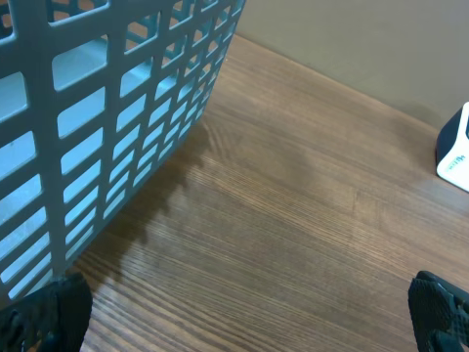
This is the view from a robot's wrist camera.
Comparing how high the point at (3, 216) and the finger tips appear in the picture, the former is higher.
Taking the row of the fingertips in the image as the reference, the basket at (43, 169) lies above it.
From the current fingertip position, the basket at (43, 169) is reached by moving 8.0 centimetres left, 2.1 centimetres up and 3.9 centimetres forward.
